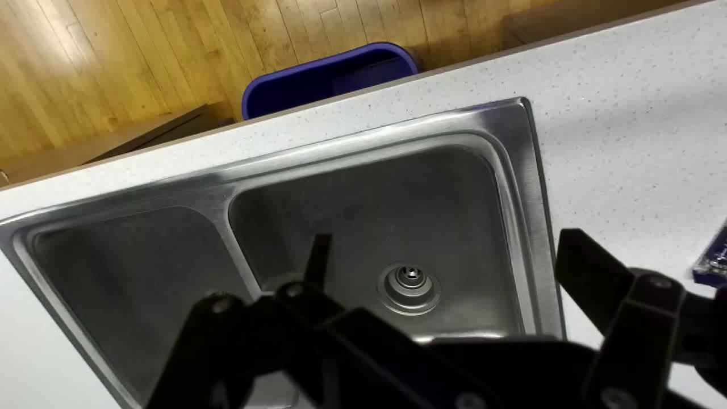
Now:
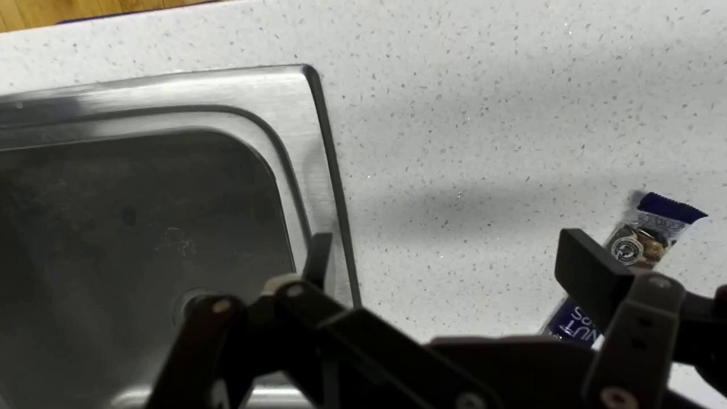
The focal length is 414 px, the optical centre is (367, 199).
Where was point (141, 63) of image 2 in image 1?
[411, 110]
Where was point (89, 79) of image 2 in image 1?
[376, 125]
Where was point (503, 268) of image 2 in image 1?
[666, 217]
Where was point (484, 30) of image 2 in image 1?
[648, 58]
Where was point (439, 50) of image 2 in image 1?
[615, 75]
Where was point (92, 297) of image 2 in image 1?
hidden
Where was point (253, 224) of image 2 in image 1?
[441, 208]
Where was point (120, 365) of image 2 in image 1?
hidden
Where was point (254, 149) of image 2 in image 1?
[479, 154]
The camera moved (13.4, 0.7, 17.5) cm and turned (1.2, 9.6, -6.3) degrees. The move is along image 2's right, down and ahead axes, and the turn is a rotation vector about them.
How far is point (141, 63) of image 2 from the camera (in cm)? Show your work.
Match in image 1: (411, 110)
Lens distortion: small
Corrected for the turn = (411, 110) rotated by (-1.2, -9.6, 6.3) degrees = (350, 121)
Shift in x = 350 - 141 = 209 px
Pixels from centre = 350 - 367 = -17 px
Depth = (focal length * move right - pixels from centre * move ahead) / shift = (414 * 13.4 - (-17) * 17.5) / 209 = (5547.6 - (-297.5)) / 209 = 5845.1 / 209 = 28.0 cm
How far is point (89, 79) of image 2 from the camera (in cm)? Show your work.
Match in image 1: (376, 125)
Lens distortion: small
Corrected for the turn = (376, 125) rotated by (-1.2, -9.6, 6.3) degrees = (314, 131)
Shift in x = 314 - 89 = 225 px
Pixels from centre = 314 - 367 = -53 px
Depth = (focal length * move right - pixels from centre * move ahead) / shift = (414 * 13.4 - (-53) * 17.5) / 225 = (5547.6 - (-927.5)) / 225 = 6475.1 / 225 = 28.8 cm
